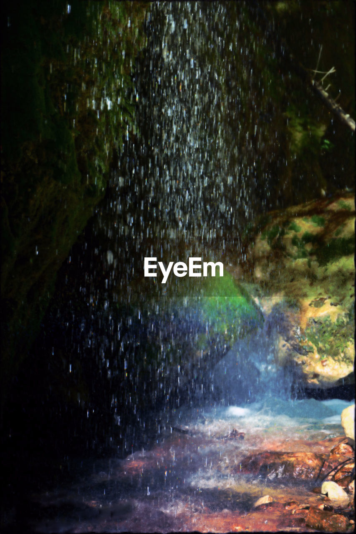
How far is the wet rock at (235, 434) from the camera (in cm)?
554.7
